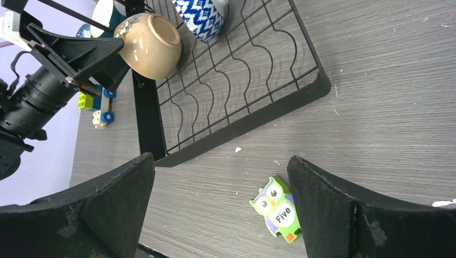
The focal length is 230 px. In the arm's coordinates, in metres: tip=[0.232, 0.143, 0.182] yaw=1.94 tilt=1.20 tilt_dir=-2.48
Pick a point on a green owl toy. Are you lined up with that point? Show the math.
Green owl toy: at (276, 211)
Going straight down, the gripper lands at: (307, 172)
Offset right in the picture ≈ -0.035 m
Offset up in the picture ≈ -0.046 m
Picture right, in the arm's axes = (cos(yaw), sin(yaw)) = (cos(1.94), sin(1.94)) = (-0.361, 0.933)
Picture up, in the arm's axes = (-sin(yaw), cos(yaw)) = (-0.933, -0.361)
Move = offset right × picture right + offset up × picture up = -0.035 × (-0.361, 0.933) + (-0.046) × (-0.933, -0.361) = (0.056, -0.016) m
New position = tip + move = (0.232, 0.143) + (0.056, -0.016) = (0.288, 0.127) m
Length of the move = √(0.056² + (-0.016)²) = 0.058 m
Lined up (within 0.02 m)? 0.058 ≥ 0.02, so no
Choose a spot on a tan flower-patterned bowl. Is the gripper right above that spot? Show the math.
Tan flower-patterned bowl: at (152, 45)
Going straight down, the gripper lands at: (307, 172)
Offset right in the picture ≈ -0.188 m
Offset up in the picture ≈ 0.196 m
Picture right, in the arm's axes = (cos(yaw), sin(yaw)) = (cos(1.94), sin(1.94)) = (-0.361, 0.933)
Picture up, in the arm's axes = (-sin(yaw), cos(yaw)) = (-0.933, -0.361)
Move = offset right × picture right + offset up × picture up = -0.188 × (-0.361, 0.933) + 0.196 × (-0.933, -0.361) = (-0.115, -0.246) m
New position = tip + move = (0.232, 0.143) + (-0.115, -0.246) = (0.117, -0.103) m
Length of the move = √((-0.115)² + (-0.246)²) = 0.272 m
Lined up (within 0.02 m)? 0.272 ≥ 0.02, so no
